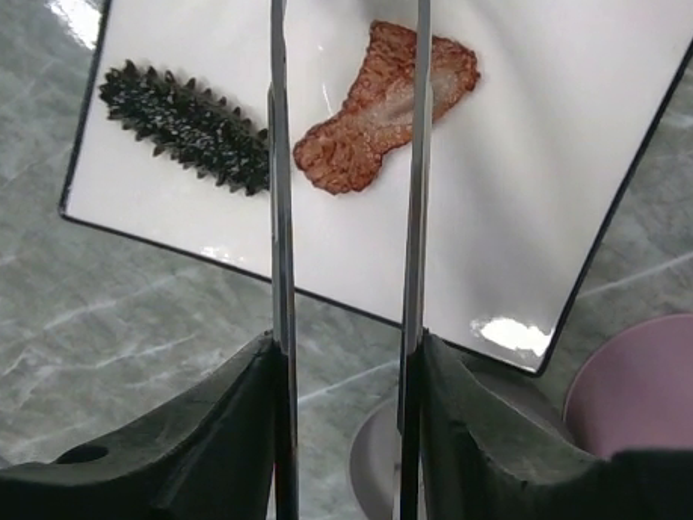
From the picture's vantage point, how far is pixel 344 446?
1.001ft

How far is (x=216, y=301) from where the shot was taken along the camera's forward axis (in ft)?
0.93

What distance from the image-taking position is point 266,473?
0.12 m

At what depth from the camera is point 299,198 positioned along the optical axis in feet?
0.82

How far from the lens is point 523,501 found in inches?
1.76

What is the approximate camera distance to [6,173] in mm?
270

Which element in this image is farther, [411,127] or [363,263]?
[363,263]

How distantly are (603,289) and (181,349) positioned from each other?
7.96 inches

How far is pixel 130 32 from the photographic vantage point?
0.23 metres

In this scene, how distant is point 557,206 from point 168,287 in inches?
7.05

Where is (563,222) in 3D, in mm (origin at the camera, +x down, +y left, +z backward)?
(-15, -90, -243)

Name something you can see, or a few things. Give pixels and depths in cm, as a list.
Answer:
- plate [554,94]: 23.1 cm

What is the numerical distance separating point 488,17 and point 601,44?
44mm

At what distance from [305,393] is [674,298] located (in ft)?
0.59

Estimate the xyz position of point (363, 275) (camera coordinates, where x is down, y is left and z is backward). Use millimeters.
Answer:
(7, -7, -258)

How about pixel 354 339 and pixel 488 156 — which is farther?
pixel 354 339

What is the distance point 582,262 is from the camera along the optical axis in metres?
0.24

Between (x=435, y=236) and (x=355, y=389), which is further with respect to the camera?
(x=355, y=389)
